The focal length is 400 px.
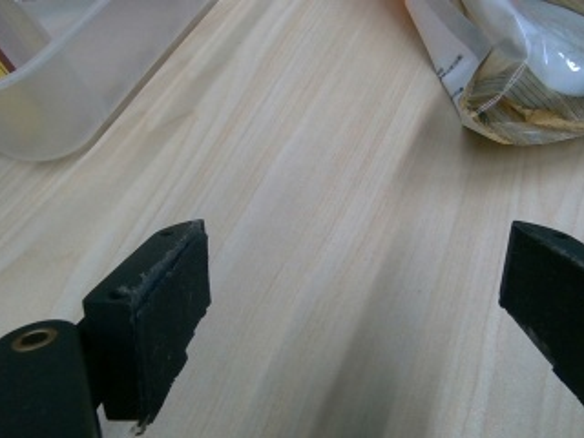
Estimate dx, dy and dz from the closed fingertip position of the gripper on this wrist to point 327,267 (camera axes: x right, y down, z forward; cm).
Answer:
(-0.4, 1.1, 4.2)

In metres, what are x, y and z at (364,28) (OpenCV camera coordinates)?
(0.040, -0.106, 0.218)

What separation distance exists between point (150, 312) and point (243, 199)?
10.4 cm

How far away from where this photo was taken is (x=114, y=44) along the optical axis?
0.165 metres

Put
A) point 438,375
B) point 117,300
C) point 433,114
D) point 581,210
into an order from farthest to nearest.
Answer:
point 433,114
point 581,210
point 438,375
point 117,300

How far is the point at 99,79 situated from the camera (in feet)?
0.542

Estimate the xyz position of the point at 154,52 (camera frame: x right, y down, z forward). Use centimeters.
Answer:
(-6.5, -8.0, 19.3)

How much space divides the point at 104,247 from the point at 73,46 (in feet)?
0.243

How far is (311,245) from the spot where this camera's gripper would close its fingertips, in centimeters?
4.8

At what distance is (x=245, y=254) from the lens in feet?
0.519

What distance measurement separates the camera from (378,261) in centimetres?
15.5

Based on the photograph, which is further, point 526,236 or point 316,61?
point 316,61

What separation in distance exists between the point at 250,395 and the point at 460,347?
76mm

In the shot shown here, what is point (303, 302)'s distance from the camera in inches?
5.85

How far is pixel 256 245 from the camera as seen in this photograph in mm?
160

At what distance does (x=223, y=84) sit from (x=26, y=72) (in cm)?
8.7

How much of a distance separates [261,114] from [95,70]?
0.070 metres

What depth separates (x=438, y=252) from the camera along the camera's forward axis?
0.156 metres

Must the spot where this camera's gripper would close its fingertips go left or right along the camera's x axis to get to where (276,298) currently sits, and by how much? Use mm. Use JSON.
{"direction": "left", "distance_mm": 24}

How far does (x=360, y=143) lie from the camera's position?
0.181m

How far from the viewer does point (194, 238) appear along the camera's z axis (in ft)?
0.277

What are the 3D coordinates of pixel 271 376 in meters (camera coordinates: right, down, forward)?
(-0.007, 0.054, 0.137)

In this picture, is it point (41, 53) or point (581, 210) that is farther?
point (581, 210)

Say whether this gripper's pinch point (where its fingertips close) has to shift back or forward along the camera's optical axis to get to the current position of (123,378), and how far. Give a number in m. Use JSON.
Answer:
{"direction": "back", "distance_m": 0.046}

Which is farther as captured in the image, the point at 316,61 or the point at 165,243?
the point at 316,61

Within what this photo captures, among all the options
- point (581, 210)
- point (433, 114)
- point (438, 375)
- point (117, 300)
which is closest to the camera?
point (117, 300)

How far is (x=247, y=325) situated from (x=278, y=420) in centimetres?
3.3
